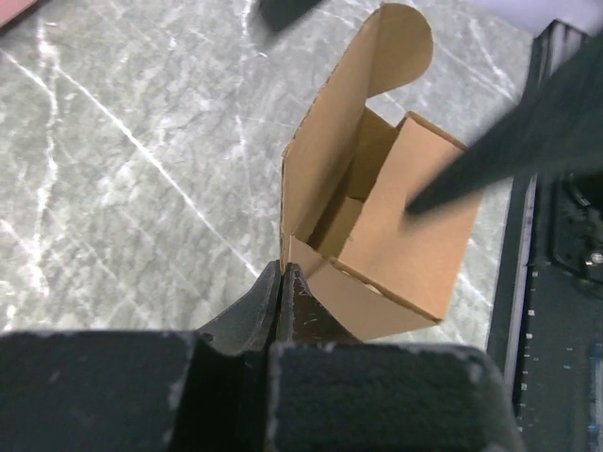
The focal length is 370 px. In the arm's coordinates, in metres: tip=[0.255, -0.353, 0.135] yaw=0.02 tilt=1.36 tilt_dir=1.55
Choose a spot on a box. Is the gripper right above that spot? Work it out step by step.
Box: pixel (382, 268)
Spot straight below the gripper: (257, 332)
Gap right in the image ≈ 0.048 m
Gap up in the image ≈ 0.012 m
Image right, in the arm's axes = (cos(yaw), sin(yaw)) = (cos(0.02), sin(0.02)) = (1.000, 0.020)
Image up, in the arm's axes = (-sin(yaw), cos(yaw)) = (-0.020, 1.000)
Move = gap right × image right + gap up × image up = 0.048 × (1.000, 0.020) + 0.012 × (-0.020, 1.000) = (0.048, 0.013) m
Target = tip + move = (0.255, -0.353) + (0.048, 0.013) = (0.303, -0.340) m
Distance to move = √(0.048² + 0.013²) = 0.050 m
Lined up (within 0.02 m)? 0.050 ≥ 0.02, so no
